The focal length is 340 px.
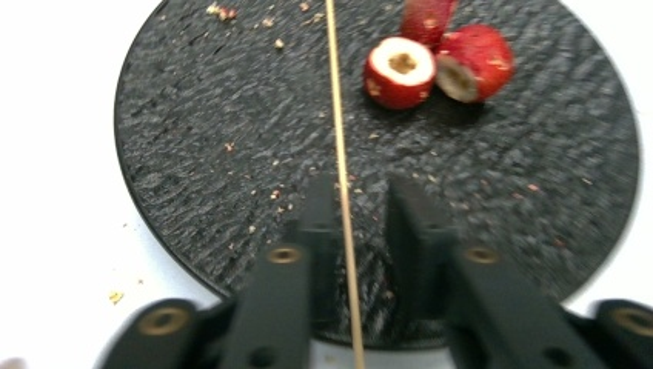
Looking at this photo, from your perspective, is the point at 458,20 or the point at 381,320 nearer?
the point at 381,320

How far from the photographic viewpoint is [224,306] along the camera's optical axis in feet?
0.212

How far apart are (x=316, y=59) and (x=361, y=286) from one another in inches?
4.18

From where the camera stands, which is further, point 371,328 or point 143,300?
point 143,300

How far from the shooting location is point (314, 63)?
156 millimetres

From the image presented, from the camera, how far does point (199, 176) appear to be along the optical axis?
0.393 ft

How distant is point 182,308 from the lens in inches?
2.40

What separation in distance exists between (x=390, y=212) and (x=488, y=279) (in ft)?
0.116

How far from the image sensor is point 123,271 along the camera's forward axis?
12.1 centimetres

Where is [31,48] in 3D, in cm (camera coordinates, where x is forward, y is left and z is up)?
(16.5, 14.7, 6.8)

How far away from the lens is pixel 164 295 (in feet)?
0.388

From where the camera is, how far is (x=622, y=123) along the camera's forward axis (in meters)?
0.133

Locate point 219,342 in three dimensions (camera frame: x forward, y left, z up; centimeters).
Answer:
(6.1, 2.0, -2.9)

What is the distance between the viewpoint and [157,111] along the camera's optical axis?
12.9 centimetres

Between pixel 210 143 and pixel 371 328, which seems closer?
pixel 371 328

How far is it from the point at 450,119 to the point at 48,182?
0.558 ft

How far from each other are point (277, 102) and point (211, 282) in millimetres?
80

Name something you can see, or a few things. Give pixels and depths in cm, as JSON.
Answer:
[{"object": "skewer", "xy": [339, 139], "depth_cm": 13.9}]
